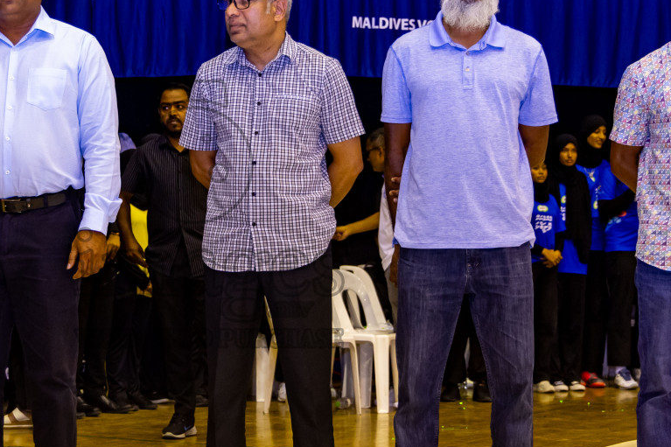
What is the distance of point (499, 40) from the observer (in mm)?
3737

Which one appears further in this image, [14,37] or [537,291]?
[537,291]

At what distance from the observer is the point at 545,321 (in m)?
8.52

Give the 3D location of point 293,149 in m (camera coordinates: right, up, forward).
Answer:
(-0.12, 0.22, 3.68)

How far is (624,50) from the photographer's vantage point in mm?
9638

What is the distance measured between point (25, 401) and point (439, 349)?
3762 millimetres

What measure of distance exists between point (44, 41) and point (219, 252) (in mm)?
819

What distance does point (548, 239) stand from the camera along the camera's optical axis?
8545 millimetres

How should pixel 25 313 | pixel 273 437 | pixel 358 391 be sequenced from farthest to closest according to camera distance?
pixel 358 391, pixel 273 437, pixel 25 313

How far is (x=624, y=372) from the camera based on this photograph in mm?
8980

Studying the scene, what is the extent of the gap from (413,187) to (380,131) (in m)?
4.45

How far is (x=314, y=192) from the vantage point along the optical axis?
370 cm

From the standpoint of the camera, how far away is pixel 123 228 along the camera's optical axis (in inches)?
266

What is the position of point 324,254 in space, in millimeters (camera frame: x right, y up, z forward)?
(-34, -90, 3700)

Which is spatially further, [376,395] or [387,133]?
[376,395]

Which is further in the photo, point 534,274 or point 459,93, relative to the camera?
point 534,274

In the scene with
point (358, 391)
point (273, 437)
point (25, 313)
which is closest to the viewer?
point (25, 313)

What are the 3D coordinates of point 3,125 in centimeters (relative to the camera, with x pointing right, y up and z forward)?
(-97, 29, 358)

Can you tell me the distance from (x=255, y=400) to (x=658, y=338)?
4537 millimetres

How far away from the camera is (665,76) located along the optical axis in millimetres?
3897

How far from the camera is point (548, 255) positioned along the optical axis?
8.45 metres

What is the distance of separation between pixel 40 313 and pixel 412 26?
19.0 ft

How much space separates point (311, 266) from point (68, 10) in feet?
16.3
